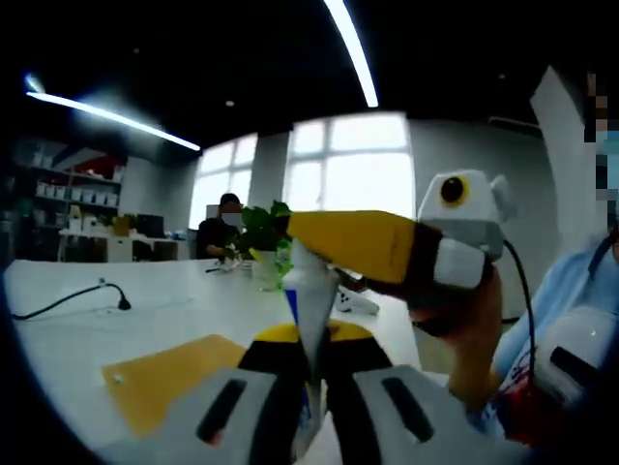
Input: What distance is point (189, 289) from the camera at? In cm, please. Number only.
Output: 55
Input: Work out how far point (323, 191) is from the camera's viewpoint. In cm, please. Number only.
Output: 261
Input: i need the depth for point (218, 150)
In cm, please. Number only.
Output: 353
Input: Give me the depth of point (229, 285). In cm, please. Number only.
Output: 69
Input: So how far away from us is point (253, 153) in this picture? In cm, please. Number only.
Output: 310
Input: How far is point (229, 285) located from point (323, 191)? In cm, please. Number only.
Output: 209
